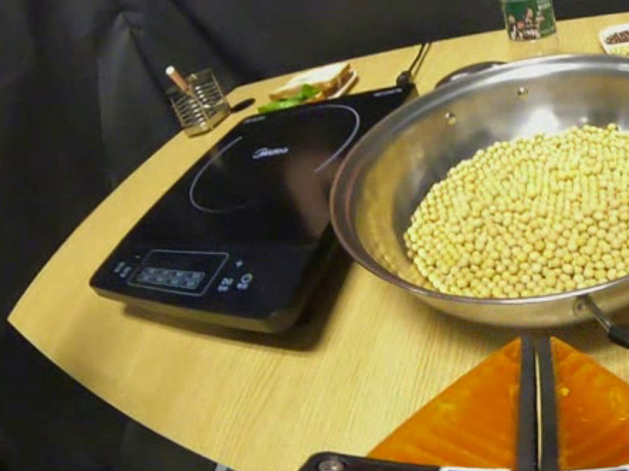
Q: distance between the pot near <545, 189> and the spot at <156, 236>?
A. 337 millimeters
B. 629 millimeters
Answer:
A
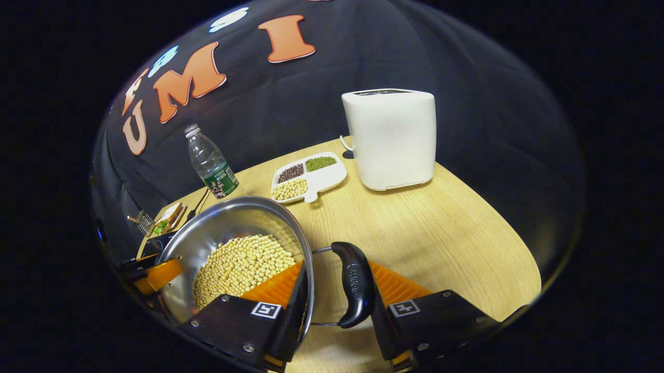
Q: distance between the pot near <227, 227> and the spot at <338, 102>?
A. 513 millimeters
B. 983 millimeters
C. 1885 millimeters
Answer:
A
